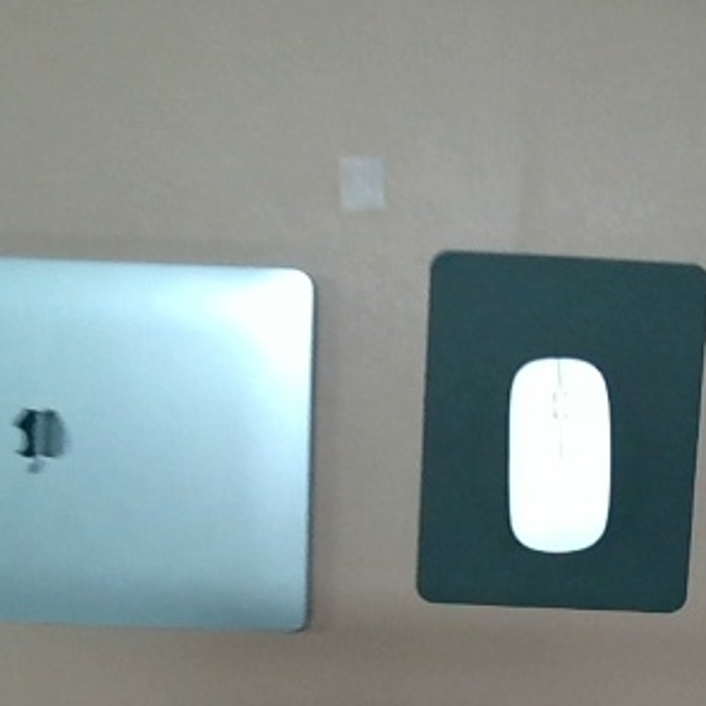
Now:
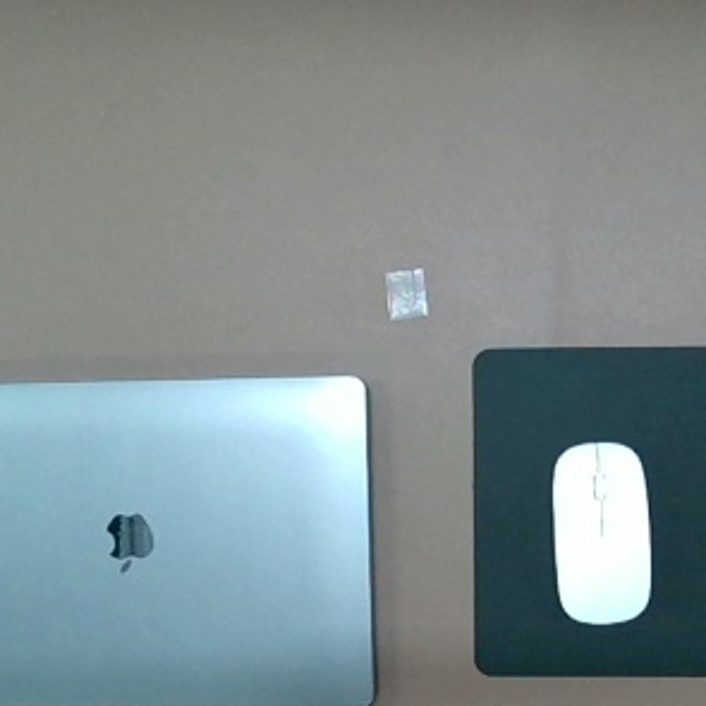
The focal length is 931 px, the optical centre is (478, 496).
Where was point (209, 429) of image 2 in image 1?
[135, 319]
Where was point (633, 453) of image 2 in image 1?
[597, 372]
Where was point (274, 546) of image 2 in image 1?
[203, 452]
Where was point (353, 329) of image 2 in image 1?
[301, 218]
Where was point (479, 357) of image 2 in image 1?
[438, 259]
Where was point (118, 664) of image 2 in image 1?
[23, 574]
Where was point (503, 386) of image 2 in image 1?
[462, 292]
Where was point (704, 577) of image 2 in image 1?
[663, 509]
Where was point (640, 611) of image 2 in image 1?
[595, 540]
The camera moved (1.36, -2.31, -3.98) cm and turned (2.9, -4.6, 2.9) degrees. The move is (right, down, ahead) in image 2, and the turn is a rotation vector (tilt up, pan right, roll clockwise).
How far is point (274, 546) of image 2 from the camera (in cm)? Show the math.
In image 1: (203, 452)
Lens distortion: small
With the camera's turn undone = (203, 452) rotated by (-2.9, 4.6, -2.9) degrees = (282, 511)
Disparity in y = 511 - 546 = -35 px
Pixels from centre = 511 - 496 = 15 px
Depth = (focal length · move down - pixels from centre · move ahead) / disparity = (931 · (-2.31) - 15 · (-3.98)) / (-35) = (-2150.61 - (-59.7)) / (-35) = -2090.91 / (-35) = 59.7 cm
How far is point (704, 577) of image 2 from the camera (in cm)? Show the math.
In image 1: (663, 509)
Lens distortion: small
With the camera's turn undone = (663, 509) rotated by (-2.9, 4.6, -2.9) degrees = (744, 545)
Disparity in x = 744 - 704 = 40 px
Pixels from centre = 744 - 478 = 266 px
Depth = (focal length · move right - pixels from centre · move ahead) / disparity = (931 · 1.36 - 266 · (-3.98)) / 40 = (1266.16 - (-1058.68)) / 40 = 2324.84 / 40 = 58.1 cm
